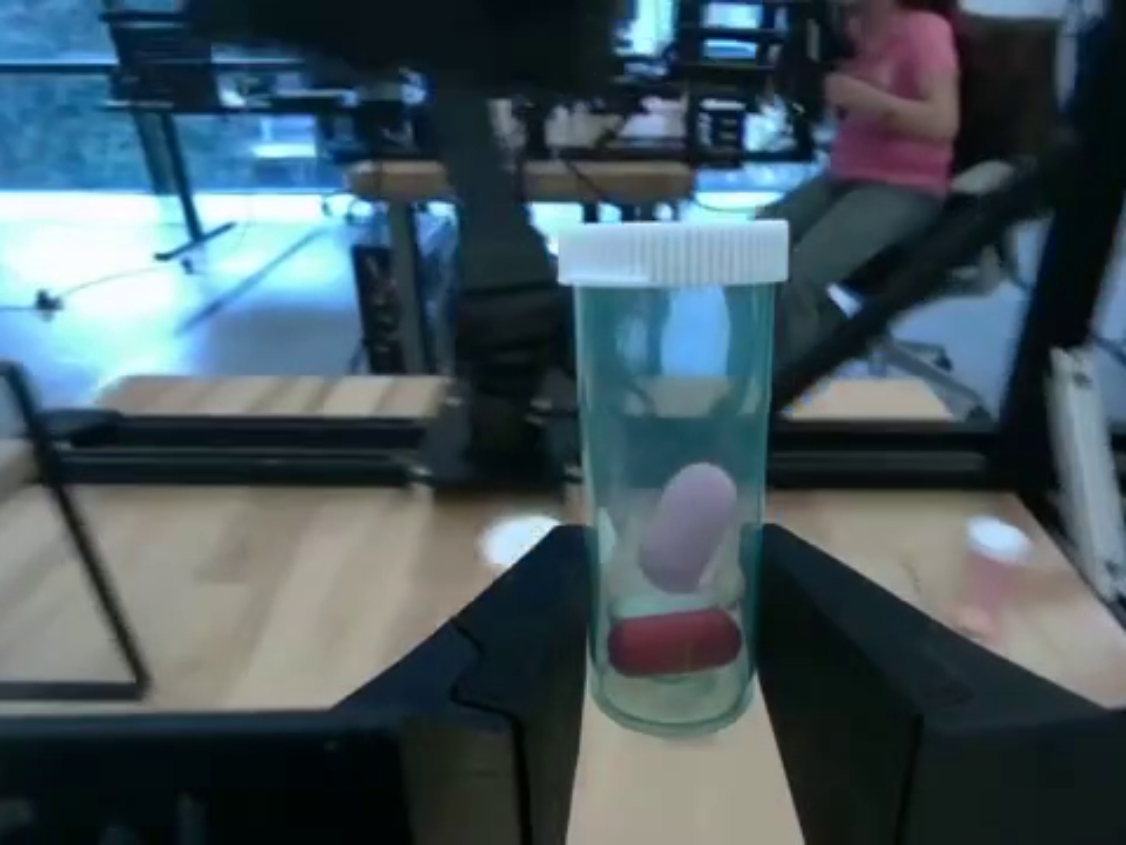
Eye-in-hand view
The actual length of the white cap at <615, 254> is close to 24 mm.
